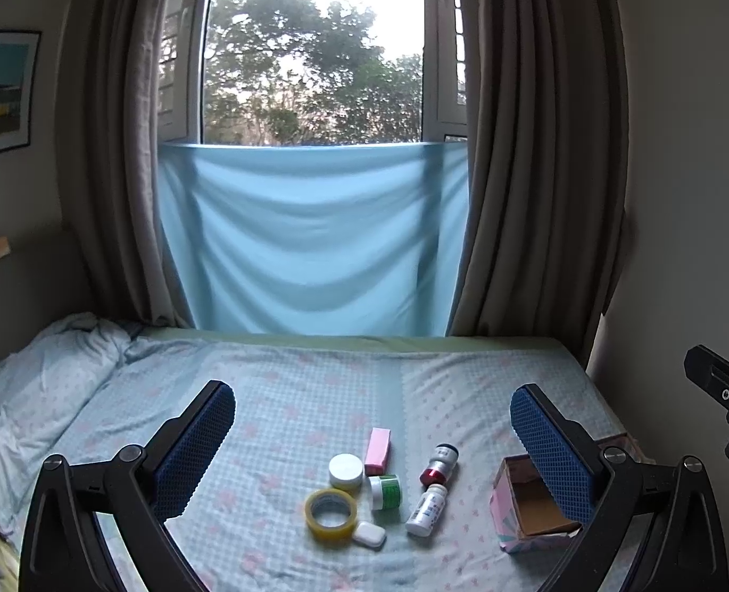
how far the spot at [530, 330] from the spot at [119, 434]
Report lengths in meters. Just about 1.351 metres.
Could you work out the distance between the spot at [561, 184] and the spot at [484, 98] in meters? That's roughly 0.363 metres.
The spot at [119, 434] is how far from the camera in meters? Depth: 0.622 metres.
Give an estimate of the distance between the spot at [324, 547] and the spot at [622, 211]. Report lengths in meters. It's about 1.205 metres.
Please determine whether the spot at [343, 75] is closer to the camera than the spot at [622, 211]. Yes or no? No
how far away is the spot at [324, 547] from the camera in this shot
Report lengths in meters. Roughly 0.453 metres from the viewpoint.
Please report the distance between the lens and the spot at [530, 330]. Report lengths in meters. Around 1.087 metres.
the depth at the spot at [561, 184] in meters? That's 0.860 metres.
